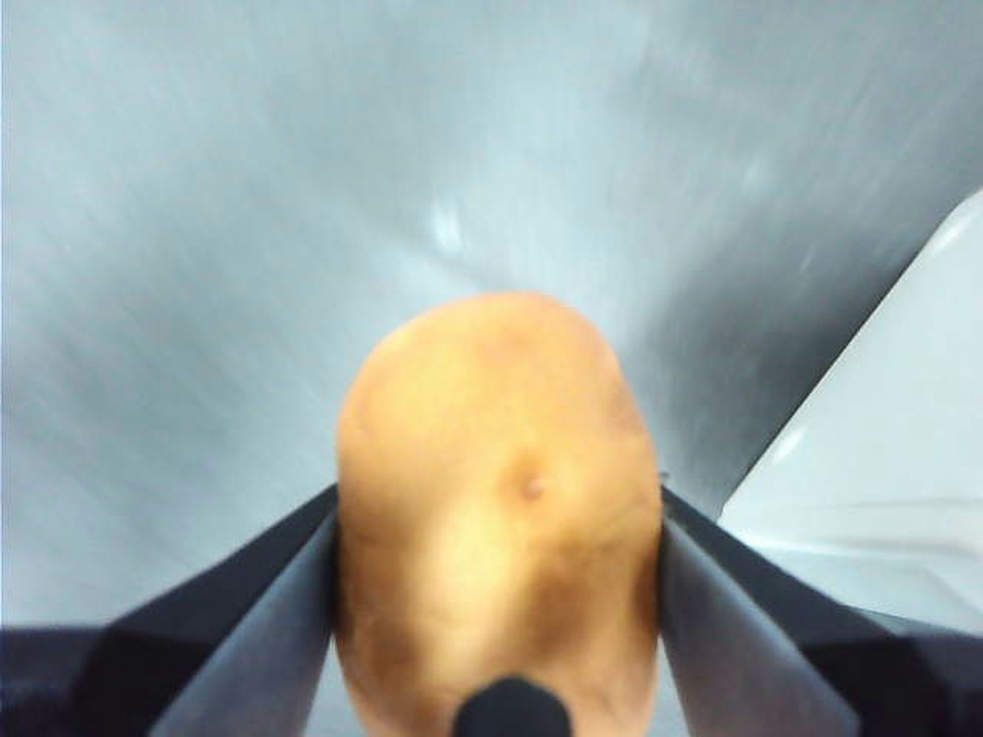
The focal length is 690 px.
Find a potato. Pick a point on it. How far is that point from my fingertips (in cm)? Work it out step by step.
Where the fingertips would meet: at (503, 499), depth ~ 13.4 cm
Potato: at (499, 507), depth ~ 9.1 cm
Ahead = object depth - fingertip depth = 9.1 - 13.4 = -4.3 cm
Right of the fingertips ~ 0.0 cm
Down from the fingertips ~ -0.7 cm
Total distance = sqrt(ahead**2 + right**2 + down**2) = sqrt((-4.3)**2 + 0.0**2 + (-0.7)**2) = 4.4 cm
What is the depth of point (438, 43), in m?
0.379
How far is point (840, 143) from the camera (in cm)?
37.9
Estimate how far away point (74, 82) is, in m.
0.366
